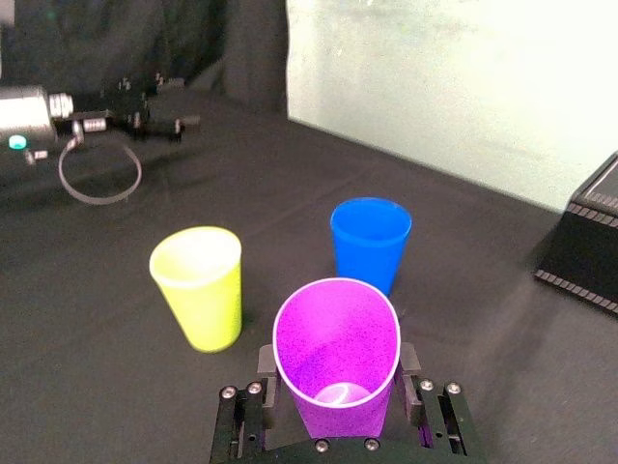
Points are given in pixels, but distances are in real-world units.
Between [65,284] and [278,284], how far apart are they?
209 mm

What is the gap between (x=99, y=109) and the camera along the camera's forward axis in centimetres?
41.1

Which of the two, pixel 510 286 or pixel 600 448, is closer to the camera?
pixel 600 448

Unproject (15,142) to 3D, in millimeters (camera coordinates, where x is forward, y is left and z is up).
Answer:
(384, 303, 97)

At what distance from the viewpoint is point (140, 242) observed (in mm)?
423

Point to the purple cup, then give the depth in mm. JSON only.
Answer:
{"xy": [337, 349], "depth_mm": 200}

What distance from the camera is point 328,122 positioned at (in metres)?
1.060

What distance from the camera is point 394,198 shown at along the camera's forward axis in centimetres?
49.3

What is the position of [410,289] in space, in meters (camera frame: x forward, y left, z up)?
(0.359, -0.093, -0.049)

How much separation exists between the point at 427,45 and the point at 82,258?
72.6 cm

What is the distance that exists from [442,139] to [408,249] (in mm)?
509

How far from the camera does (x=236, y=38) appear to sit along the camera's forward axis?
0.891 meters

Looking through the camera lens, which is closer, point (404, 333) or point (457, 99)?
point (404, 333)

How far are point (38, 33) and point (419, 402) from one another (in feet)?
2.982

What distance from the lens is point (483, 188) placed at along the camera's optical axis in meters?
0.508

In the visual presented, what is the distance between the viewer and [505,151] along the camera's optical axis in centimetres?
73.5

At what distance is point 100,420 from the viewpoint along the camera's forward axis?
258mm

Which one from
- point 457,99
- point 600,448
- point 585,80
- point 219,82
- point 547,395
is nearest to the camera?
point 600,448
